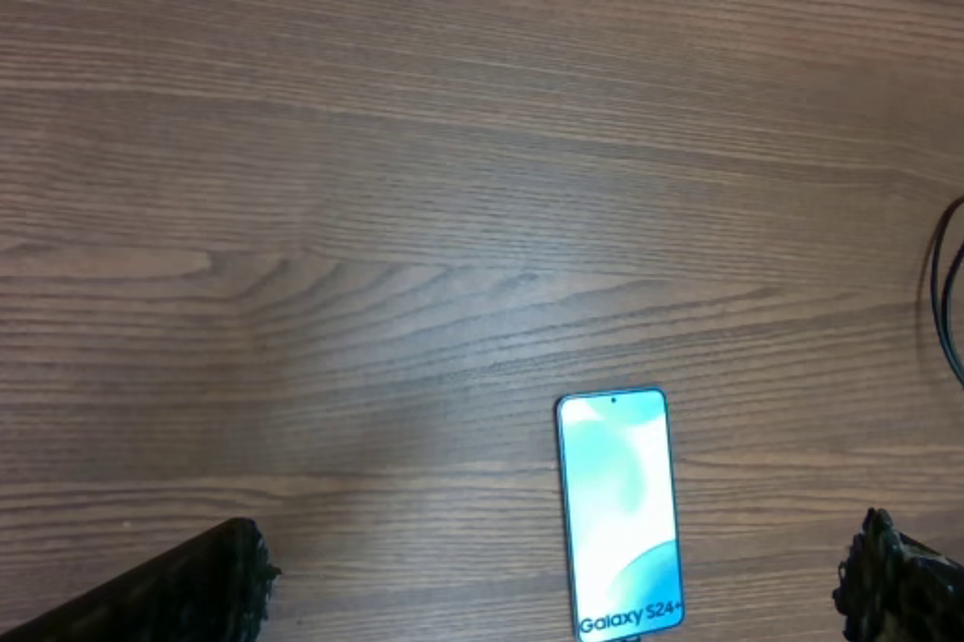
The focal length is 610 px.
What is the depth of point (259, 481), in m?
0.338
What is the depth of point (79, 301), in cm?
31.6
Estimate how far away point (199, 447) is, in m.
0.330
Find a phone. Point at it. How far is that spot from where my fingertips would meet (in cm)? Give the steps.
Where the fingertips would meet: pixel (561, 554), depth: about 9.5 cm
Phone: pixel (614, 428), depth: about 39.6 cm
Forward = object depth - fingertip depth = 39.6 - 9.5 = 30.1 cm
Right of the fingertips: about 3.1 cm
Down from the fingertips: about 2.5 cm
Total distance = sqrt(forward^2 + right^2 + down^2) = sqrt(30.1^2 + 3.1^2 + 2.5^2) = 30.4 cm
